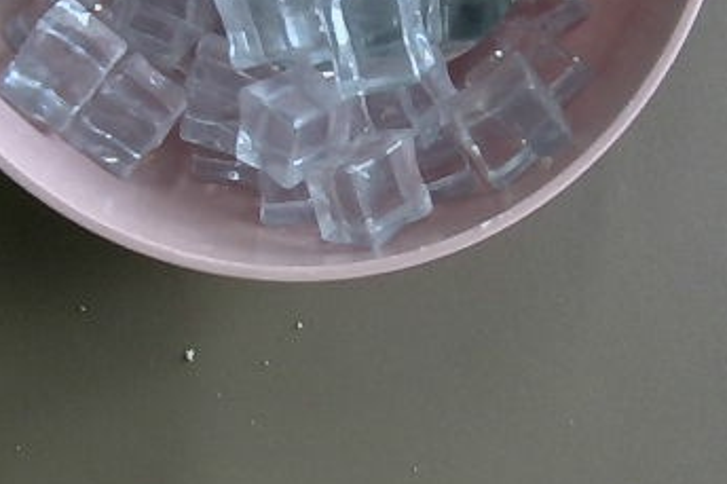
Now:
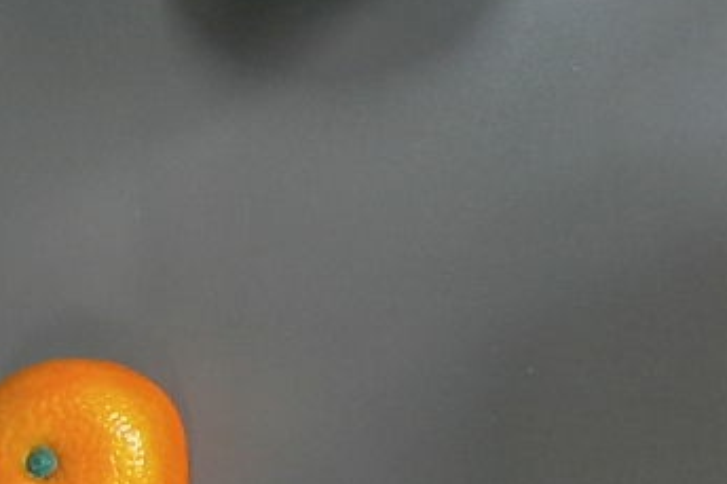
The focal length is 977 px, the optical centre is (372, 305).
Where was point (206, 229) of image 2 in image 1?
out of view
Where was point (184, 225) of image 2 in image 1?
out of view
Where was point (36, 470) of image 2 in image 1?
out of view
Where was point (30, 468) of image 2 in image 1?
out of view
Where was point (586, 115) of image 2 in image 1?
out of view
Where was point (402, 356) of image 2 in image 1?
out of view
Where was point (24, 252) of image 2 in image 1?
out of view
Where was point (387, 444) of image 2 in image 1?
out of view
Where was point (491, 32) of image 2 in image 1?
out of view
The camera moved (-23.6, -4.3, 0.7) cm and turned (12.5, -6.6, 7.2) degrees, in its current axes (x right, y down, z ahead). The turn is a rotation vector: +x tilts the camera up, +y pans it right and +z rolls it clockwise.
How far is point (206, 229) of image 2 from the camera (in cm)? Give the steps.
Match in image 1: out of view, so can't triangulate
Estimated depth: about 35.7 cm
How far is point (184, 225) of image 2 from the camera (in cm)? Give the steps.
Match in image 1: out of view, so can't triangulate
Estimated depth: about 35.8 cm
